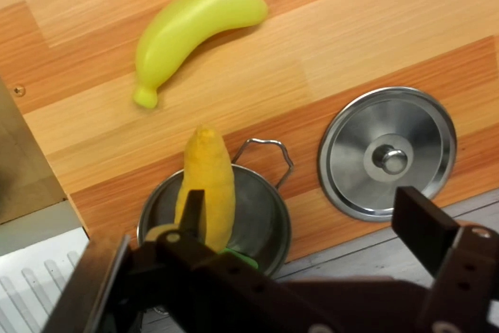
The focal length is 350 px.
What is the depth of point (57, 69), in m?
0.222
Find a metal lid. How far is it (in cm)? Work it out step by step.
Pixel: (388, 146)
Edges: (322, 185), (450, 118)
Size in pixels = √((450 − 322)² + (185 − 118)²) = 144 px
True size ≈ 9.8 cm
Depth = focal length × true size ÷ size in pixels = 350 × 9.8 ÷ 144 = 23.8 cm
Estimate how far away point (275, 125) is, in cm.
24.0
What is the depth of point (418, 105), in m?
0.235
